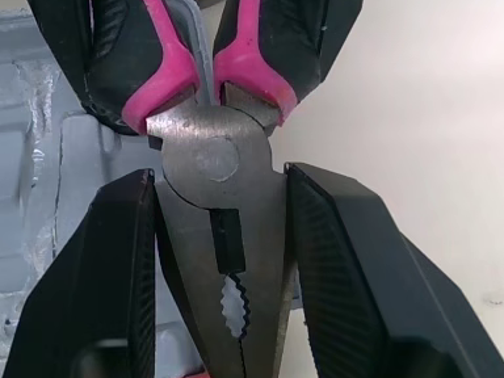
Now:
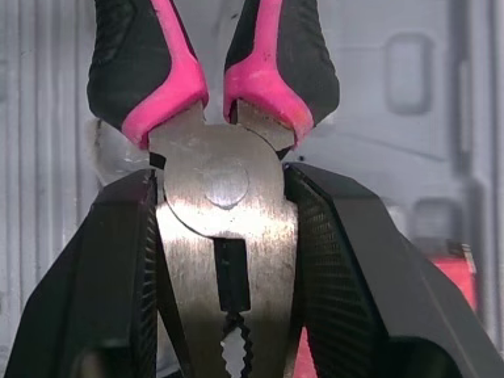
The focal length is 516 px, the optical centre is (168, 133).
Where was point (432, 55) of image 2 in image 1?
hidden
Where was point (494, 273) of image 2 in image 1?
out of view
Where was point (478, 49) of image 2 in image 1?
hidden
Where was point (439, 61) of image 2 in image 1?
hidden
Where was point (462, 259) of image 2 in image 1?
hidden
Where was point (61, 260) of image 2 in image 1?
on the gripper
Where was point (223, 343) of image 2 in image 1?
on the gripper
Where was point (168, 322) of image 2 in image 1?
on the gripper
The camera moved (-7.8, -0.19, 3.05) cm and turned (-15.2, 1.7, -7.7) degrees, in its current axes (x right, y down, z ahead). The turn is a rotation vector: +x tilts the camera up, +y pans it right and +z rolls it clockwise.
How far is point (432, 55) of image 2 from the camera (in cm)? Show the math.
Match in image 1: hidden, so can't triangulate
Depth by eye ≈ 14.9 cm
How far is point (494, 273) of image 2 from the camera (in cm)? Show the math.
Match in image 1: out of view, so can't triangulate
Depth by eye ≈ 14.3 cm
